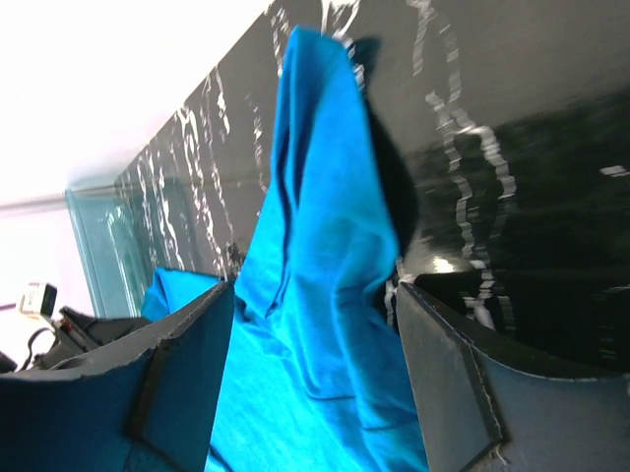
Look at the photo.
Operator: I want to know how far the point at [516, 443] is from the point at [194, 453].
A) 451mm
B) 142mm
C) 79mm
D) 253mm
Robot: C) 79mm
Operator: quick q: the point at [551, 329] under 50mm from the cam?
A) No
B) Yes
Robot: A) No
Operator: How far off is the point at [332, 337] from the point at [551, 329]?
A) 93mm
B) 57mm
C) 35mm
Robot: A) 93mm
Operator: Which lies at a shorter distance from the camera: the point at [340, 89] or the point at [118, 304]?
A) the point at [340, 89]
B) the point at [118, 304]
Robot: A) the point at [340, 89]
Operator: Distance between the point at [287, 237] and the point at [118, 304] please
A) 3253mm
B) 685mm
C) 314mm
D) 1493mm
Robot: B) 685mm
